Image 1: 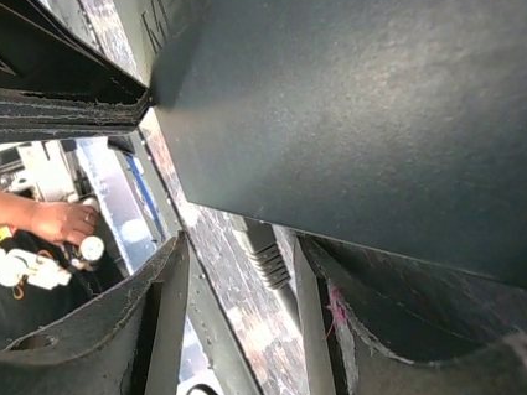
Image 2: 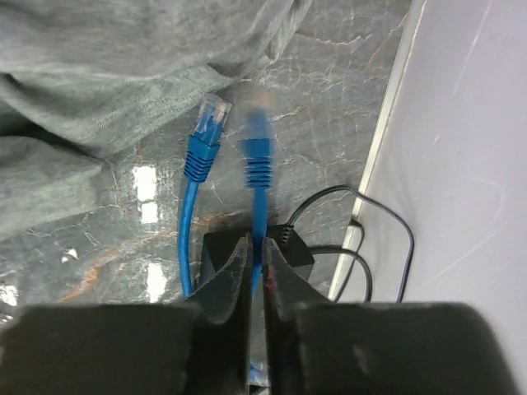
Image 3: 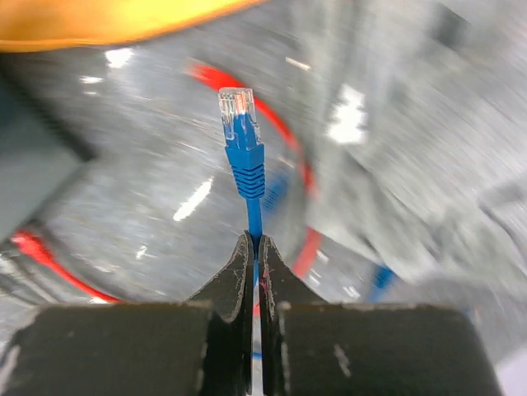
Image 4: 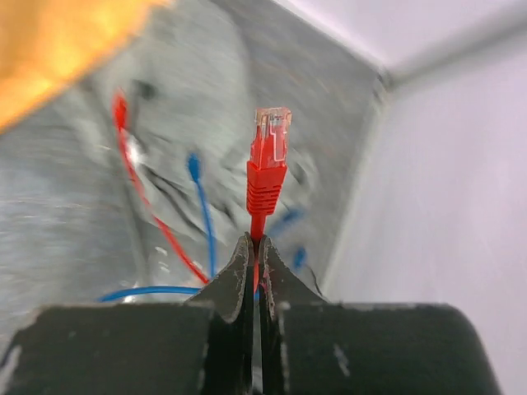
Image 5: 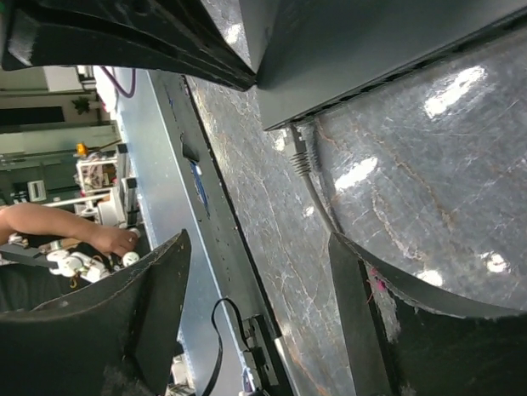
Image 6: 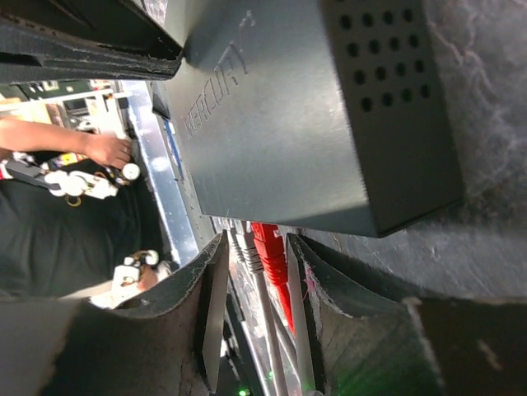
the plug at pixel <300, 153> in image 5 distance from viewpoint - 21.2cm
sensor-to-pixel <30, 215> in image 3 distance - 24.1cm
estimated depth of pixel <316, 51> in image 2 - 16.5cm
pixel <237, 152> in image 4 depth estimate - 39.2cm
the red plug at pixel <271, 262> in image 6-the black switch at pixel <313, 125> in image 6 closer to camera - the black switch
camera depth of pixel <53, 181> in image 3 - 23.3cm
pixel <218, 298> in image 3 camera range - 7.9cm
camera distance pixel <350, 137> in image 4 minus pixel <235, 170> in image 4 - 11.0cm
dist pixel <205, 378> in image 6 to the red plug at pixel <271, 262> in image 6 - 6.1cm
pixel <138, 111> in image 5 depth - 67.3cm
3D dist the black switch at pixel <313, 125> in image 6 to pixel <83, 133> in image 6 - 104.2cm
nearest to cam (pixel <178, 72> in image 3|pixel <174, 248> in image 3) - pixel <178, 72> in image 3
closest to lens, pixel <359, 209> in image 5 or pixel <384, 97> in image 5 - pixel <384, 97> in image 5
